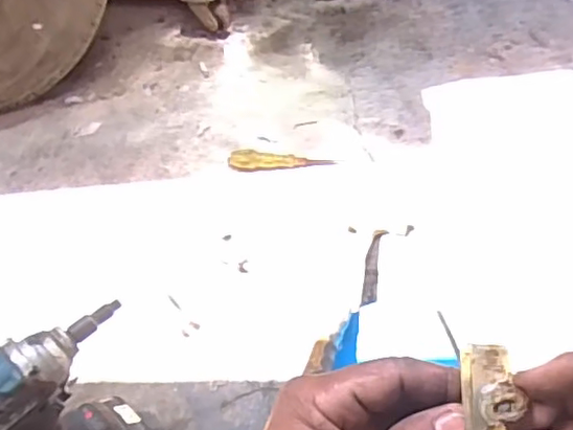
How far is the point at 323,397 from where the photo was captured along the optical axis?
25.7 cm

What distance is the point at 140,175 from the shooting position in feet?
3.29

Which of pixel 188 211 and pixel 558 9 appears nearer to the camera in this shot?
pixel 188 211

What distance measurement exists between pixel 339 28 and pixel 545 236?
22.90 inches

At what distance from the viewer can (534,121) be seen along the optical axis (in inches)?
37.14

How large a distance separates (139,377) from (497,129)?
2.053 ft

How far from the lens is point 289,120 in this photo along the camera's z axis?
3.383 ft

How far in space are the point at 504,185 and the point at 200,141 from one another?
477 millimetres

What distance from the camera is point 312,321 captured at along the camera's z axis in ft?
2.62

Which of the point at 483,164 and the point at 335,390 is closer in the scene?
the point at 335,390

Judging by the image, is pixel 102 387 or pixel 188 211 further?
pixel 188 211

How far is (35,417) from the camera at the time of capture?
57.6cm

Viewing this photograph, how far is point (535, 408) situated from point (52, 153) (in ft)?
3.11

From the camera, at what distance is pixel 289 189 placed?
3.053 ft

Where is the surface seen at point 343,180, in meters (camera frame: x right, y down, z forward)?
(0.085, -0.049, 0.925)

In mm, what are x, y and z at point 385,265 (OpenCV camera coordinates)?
(131, 67, 817)

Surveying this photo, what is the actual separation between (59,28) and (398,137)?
54.6 cm

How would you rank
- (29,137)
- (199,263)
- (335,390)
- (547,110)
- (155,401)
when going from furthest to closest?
1. (29,137)
2. (547,110)
3. (199,263)
4. (155,401)
5. (335,390)

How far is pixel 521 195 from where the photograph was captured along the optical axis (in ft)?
2.74

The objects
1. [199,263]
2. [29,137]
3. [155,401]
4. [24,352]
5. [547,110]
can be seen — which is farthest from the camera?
[29,137]

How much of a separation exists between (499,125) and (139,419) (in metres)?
0.66

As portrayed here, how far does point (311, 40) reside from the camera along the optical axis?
114.6 cm

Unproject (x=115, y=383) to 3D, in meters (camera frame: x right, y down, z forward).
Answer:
(-0.209, 0.208, 0.772)
